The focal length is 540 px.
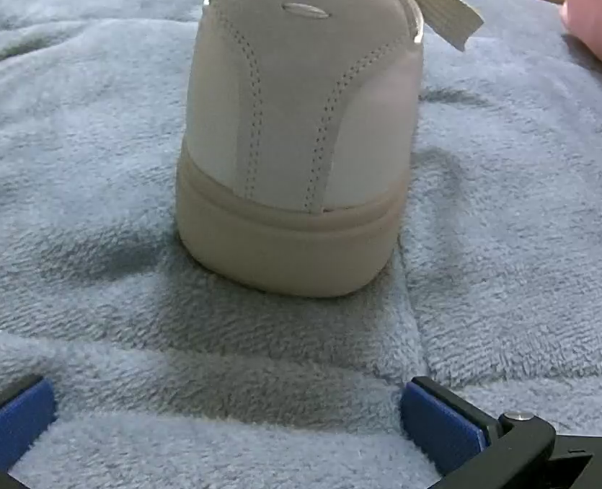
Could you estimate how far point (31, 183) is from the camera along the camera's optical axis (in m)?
0.200

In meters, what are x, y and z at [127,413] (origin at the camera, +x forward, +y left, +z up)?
(0.131, 0.045, -0.045)

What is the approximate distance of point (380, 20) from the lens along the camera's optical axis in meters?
0.111

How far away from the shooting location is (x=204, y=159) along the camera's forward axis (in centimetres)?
13.7

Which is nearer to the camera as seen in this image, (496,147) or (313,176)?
(313,176)

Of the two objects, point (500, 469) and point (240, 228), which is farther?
point (240, 228)

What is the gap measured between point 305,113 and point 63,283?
99mm

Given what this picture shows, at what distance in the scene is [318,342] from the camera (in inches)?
6.21

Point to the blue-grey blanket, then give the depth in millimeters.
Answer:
(83, 179), 204 millimeters

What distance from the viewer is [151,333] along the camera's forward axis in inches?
6.02

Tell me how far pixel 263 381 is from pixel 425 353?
0.050m

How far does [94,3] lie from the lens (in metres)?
0.367

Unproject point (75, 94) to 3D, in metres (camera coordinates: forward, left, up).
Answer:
(0.257, 0.117, 0.080)

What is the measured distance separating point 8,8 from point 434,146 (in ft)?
1.160

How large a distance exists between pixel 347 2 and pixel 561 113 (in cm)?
23.9

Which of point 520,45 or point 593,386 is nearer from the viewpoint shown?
point 593,386

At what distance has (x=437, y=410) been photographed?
0.384 ft

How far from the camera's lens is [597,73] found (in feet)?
1.182
